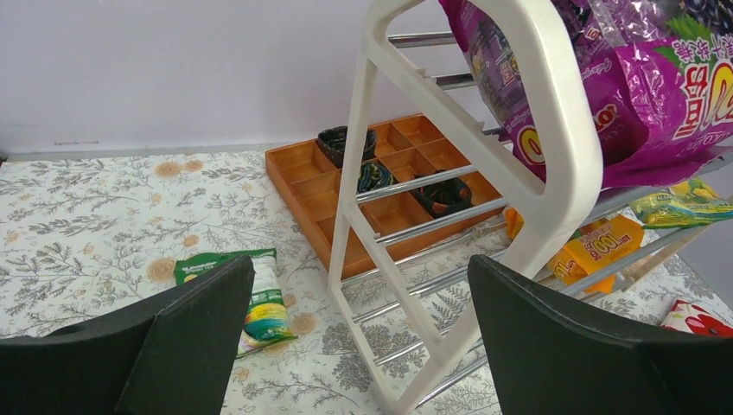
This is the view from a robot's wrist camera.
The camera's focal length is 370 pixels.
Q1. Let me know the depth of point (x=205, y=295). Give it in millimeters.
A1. 103 millimeters

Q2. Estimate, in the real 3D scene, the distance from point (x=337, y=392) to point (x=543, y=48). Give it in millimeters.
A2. 408 millimeters

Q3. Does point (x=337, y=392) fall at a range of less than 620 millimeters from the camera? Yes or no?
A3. Yes

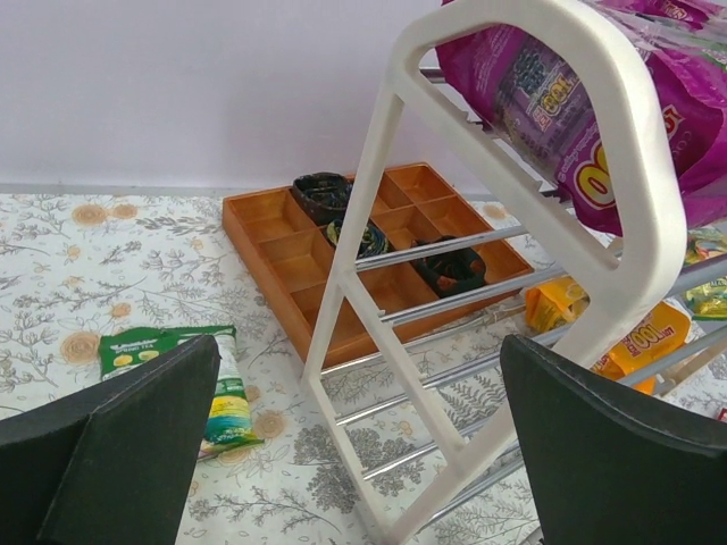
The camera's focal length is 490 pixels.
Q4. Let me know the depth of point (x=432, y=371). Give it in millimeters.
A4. 574 millimeters

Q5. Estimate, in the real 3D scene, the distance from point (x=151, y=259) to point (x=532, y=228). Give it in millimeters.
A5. 503 millimeters

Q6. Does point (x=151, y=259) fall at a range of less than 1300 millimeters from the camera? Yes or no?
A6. Yes

